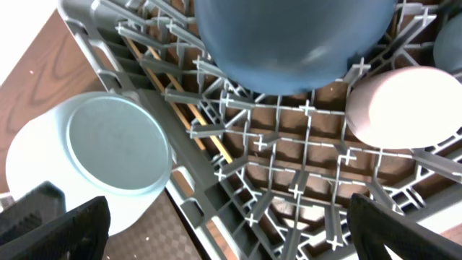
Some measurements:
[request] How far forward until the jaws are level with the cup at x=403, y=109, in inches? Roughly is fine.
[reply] Around 3 in to go.
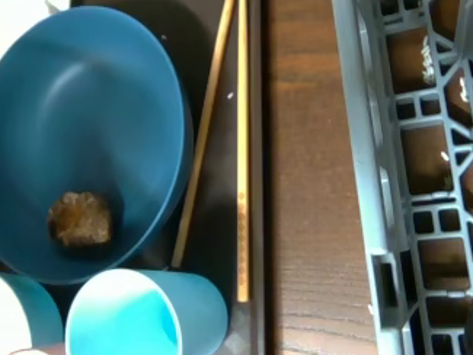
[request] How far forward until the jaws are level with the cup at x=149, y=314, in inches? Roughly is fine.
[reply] Around 7 in to go.
